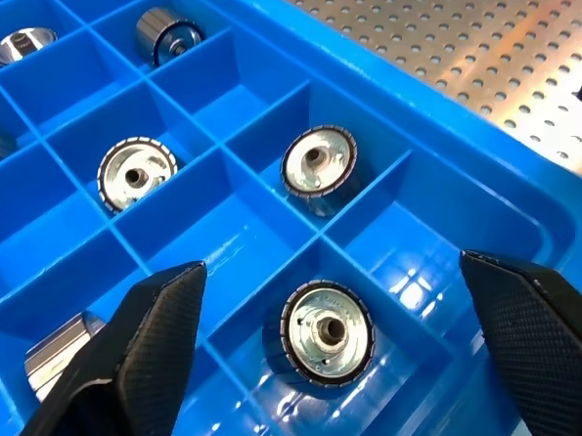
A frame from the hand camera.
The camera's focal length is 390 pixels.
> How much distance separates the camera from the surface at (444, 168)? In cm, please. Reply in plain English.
The camera is 14.9 cm from the surface at (444, 168).
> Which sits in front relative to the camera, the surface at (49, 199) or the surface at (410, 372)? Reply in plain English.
Looks like the surface at (410, 372).
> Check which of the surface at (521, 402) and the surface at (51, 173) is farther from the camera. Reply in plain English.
The surface at (51, 173) is further away.
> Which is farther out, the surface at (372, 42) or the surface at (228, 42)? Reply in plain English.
Looks like the surface at (372, 42).
